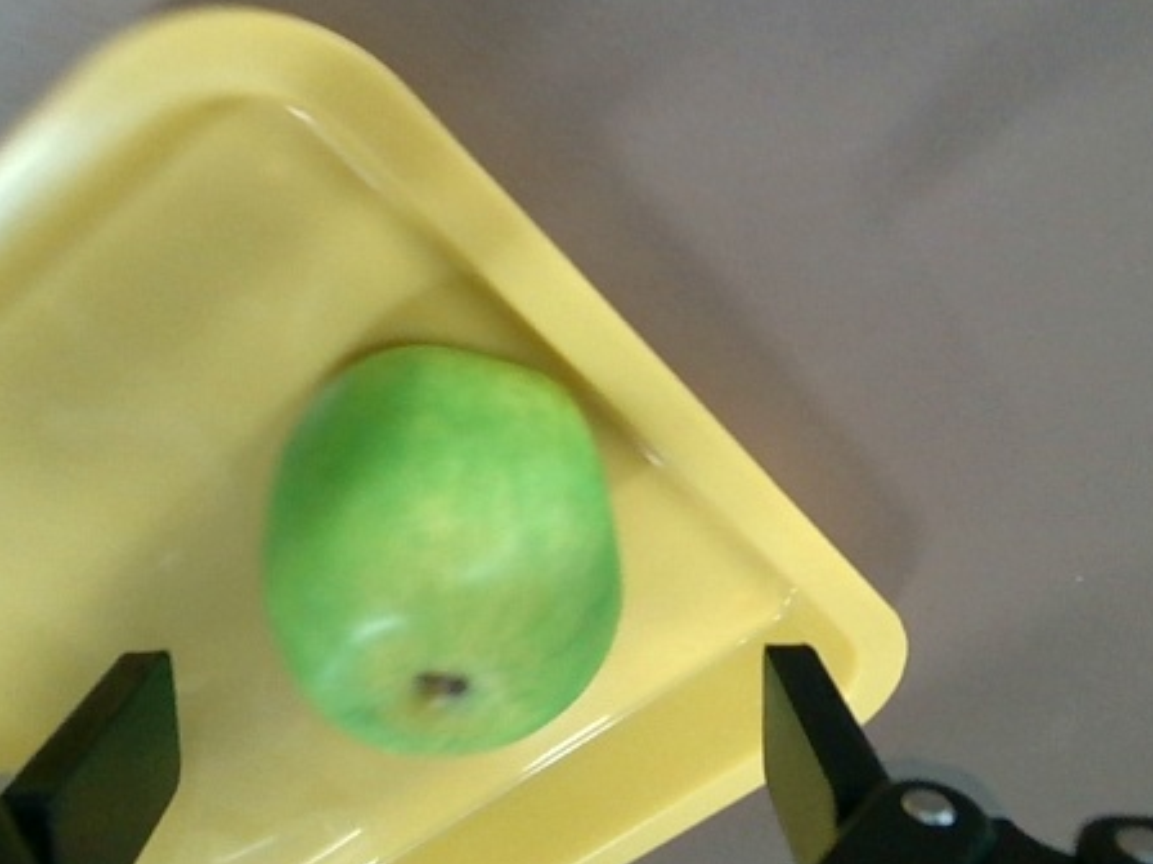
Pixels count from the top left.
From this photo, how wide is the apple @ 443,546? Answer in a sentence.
It measures about 75 millimetres.

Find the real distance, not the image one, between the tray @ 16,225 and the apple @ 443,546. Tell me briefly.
Straight line: 98 millimetres.

